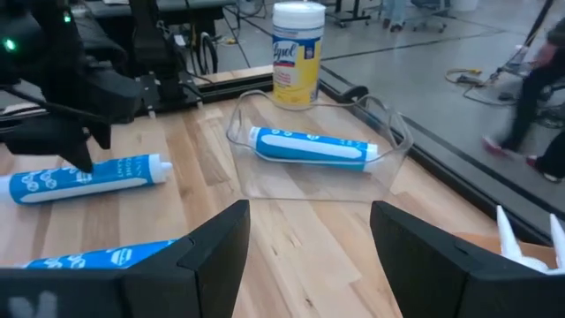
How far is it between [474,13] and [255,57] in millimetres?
4735

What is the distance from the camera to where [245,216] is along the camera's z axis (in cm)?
9.5

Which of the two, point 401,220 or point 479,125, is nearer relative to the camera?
point 401,220

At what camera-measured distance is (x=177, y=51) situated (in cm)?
60.0

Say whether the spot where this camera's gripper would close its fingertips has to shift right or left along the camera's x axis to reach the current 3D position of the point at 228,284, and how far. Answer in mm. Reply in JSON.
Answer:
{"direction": "left", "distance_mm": 26}

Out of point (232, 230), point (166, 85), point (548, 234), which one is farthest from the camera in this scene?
point (166, 85)

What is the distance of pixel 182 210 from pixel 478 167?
89.56 inches

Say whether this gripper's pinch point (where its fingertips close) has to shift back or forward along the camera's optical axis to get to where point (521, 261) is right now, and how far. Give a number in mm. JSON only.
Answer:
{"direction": "forward", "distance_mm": 159}

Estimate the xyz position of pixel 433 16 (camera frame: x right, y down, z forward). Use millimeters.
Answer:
(2678, -2568, 5058)

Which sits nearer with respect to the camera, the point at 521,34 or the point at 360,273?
the point at 360,273

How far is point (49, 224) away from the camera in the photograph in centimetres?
40.0

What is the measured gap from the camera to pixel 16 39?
0.27 m

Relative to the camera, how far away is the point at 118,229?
1.299 feet

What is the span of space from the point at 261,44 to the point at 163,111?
3.16 m

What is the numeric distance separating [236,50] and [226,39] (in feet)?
1.67

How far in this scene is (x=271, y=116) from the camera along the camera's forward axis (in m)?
0.65

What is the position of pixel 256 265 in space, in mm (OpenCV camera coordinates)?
(-34, 130, 355)

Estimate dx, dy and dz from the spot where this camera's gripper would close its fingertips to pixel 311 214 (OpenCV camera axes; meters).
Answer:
(0.030, 0.060, 0.313)

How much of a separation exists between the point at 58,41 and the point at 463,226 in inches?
21.85

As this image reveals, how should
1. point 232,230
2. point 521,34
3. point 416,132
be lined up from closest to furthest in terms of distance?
point 232,230
point 416,132
point 521,34

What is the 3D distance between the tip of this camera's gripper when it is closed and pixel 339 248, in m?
0.29

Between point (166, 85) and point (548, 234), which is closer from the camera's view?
point (548, 234)

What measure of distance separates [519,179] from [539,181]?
5.02 inches

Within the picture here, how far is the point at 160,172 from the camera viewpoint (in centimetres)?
44.7

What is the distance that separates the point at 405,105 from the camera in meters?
2.85

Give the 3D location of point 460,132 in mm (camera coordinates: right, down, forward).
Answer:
(1523, -238, 2451)

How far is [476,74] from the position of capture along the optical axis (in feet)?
11.09
